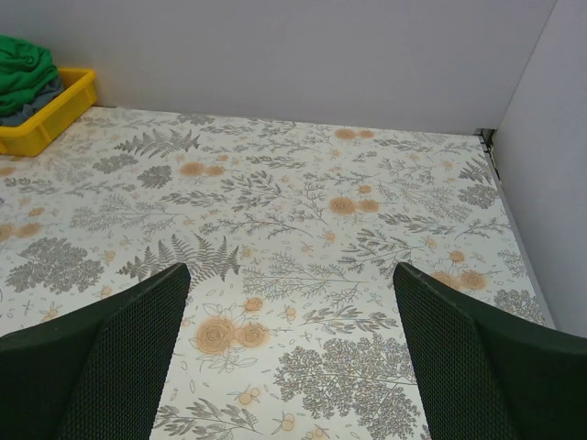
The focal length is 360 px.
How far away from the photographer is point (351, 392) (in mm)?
356

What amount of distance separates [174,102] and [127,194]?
0.962ft

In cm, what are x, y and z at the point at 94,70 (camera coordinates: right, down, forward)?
(-41.6, -32.2, 74.5)

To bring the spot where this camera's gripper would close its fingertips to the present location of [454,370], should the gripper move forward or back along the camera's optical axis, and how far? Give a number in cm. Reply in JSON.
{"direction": "back", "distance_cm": 5.6}

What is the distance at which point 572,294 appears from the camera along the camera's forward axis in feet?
1.38

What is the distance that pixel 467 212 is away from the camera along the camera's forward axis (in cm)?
53.5

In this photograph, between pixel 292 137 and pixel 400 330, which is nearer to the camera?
pixel 400 330

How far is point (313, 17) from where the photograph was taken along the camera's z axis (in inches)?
23.99

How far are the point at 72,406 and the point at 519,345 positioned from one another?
3.51 inches

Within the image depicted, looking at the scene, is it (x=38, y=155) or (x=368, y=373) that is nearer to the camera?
(x=368, y=373)

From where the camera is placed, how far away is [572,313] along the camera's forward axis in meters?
0.42

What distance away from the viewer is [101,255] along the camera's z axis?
47.8 cm

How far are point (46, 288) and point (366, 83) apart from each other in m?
0.61

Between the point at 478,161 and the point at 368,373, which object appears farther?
the point at 478,161

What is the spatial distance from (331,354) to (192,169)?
0.39 metres

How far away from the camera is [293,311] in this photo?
0.42m

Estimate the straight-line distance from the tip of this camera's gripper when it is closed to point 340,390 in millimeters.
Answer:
258

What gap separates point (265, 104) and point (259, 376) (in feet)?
1.78

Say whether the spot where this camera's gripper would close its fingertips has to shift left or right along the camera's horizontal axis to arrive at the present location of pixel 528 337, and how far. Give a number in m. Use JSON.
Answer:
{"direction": "right", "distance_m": 0.050}

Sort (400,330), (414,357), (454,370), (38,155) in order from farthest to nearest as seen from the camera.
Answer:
(38,155) → (400,330) → (414,357) → (454,370)

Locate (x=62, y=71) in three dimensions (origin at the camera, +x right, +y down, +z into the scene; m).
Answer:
(-0.481, -0.319, 0.741)

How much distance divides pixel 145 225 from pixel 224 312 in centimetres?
19.4

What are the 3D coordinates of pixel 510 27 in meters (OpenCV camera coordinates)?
(0.349, -0.317, 0.574)

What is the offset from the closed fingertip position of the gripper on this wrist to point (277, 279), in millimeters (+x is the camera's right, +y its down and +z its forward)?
(-19, 50, 303)

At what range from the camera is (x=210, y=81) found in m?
0.72

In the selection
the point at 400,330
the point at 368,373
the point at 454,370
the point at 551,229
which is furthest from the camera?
the point at 551,229

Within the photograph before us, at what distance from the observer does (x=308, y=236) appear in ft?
1.64
